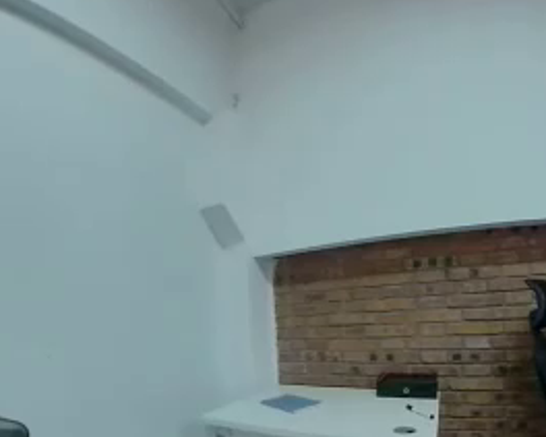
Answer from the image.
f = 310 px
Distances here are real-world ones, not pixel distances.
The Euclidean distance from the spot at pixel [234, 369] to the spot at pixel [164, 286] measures 0.53 m.
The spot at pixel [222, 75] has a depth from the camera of 1.86 m.
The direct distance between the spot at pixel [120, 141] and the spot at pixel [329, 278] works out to 1.09 m.
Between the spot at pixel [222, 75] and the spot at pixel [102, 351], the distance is 1.58 m.
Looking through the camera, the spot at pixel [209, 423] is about 0.93 m away.
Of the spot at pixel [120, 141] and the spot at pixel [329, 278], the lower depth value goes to the spot at pixel [120, 141].
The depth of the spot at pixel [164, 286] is 1.23 m.
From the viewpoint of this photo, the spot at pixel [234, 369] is 1.36 m away.
